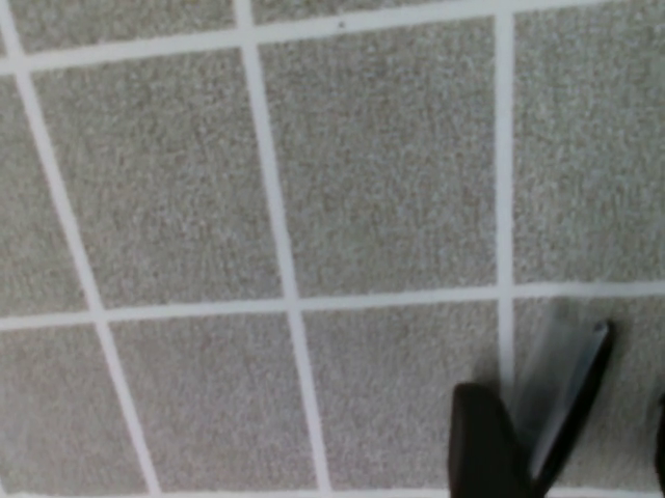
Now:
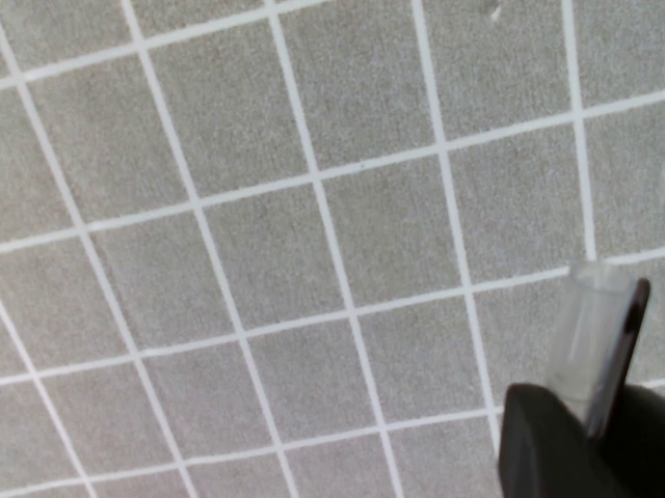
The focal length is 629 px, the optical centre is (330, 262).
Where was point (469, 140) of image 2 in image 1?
out of view
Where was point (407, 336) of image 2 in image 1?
[386, 358]
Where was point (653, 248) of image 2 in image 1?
out of view
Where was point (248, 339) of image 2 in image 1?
[112, 325]
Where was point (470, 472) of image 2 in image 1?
out of view
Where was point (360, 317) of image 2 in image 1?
[306, 315]
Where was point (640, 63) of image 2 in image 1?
out of view
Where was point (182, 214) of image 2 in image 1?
out of view
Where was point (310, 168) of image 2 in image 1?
[237, 16]
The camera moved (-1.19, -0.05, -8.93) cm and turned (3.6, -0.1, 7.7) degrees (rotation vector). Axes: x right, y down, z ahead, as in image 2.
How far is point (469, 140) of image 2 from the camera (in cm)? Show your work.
In image 1: out of view, so can't triangulate
Estimated depth ≈ 17.9 cm
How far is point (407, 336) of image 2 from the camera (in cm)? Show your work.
In image 1: (386, 358)
Lens distortion: small
Without the rotation = (386, 358) rotated by (-3.6, 0.1, -7.7) degrees = (403, 390)
Disparity in y = 390 − 336 = 54 px
Pixels from centre = 390 − 262 = 128 px
Depth = (focal length × move down − pixels from centre × move ahead) ÷ disparity = (629 × (-0.05) − 128 × (-8.93)) ÷ 54 = (-31.45 − (-1143.04)) ÷ 54 = 1111.59 ÷ 54 = 20.6 cm
